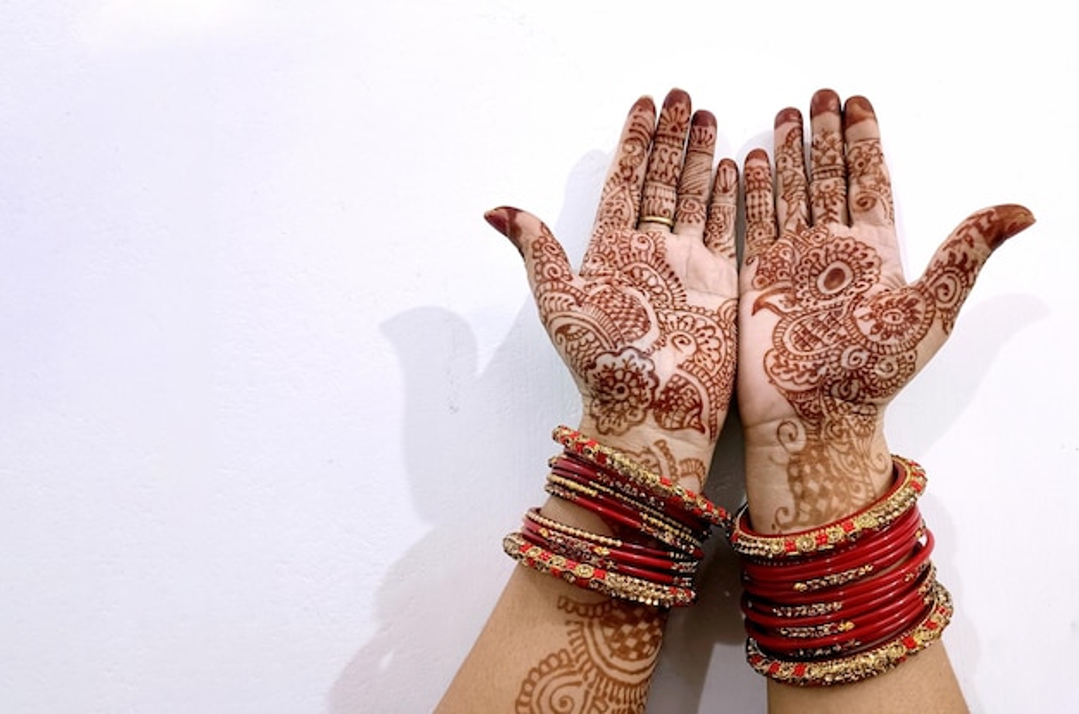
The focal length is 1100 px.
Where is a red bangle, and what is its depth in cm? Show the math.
Location: (833, 530)
Edges: (740, 554), (924, 488)
Size in pixels = sqrt((924 - 740)**2 + (554 - 488)**2) = 195 px
True size ~ 6.9 cm
Depth = focal length * true size / size in pixels = 1100 * 6.9 / 195 = 38.9 cm
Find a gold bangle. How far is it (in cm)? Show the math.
Location: (859, 659)
Edges: (757, 671), (950, 620)
Size in pixels = sqrt((950 - 757)**2 + (671 - 620)**2) = 200 px
True size ~ 6.9 cm
Depth = focal length * true size / size in pixels = 1100 * 6.9 / 200 = 38.0 cm
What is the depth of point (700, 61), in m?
0.479
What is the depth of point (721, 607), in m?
0.440
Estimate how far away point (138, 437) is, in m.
0.450
